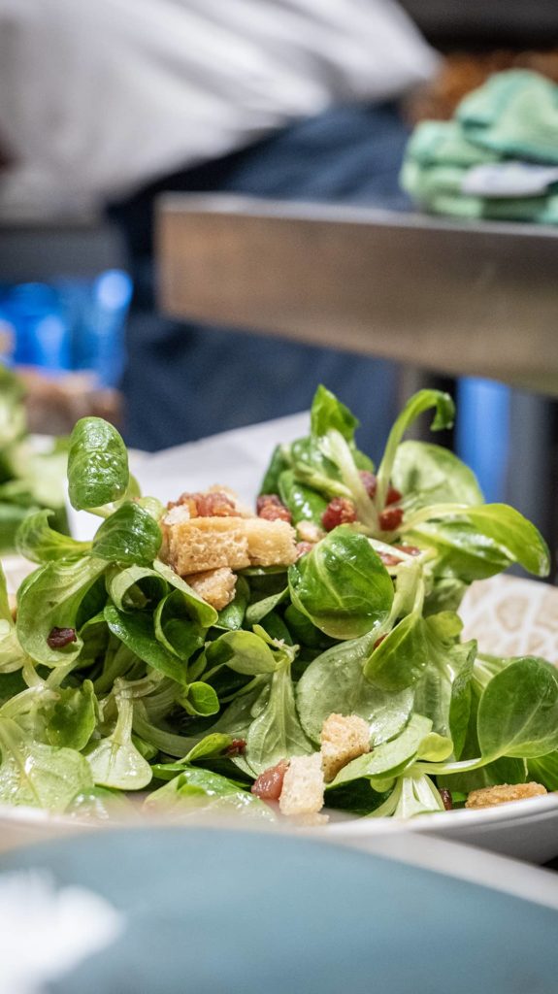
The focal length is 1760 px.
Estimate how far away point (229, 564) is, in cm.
37.4
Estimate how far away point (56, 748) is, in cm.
34.8
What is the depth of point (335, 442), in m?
0.431
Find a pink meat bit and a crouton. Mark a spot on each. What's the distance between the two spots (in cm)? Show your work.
Pink meat bit: pixel (207, 504), depth ≈ 38.9 cm
Crouton: pixel (207, 545), depth ≈ 36.9 cm
Offset across the image ≈ 0.9 cm
Depth offset = 38.9 − 36.9 = 2.0 cm
Total distance = √(offset across the image² + depth offset²) = √(0.9² + 2.0²) = 2.2 cm
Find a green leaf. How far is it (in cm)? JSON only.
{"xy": [446, 679], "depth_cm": 38.2}
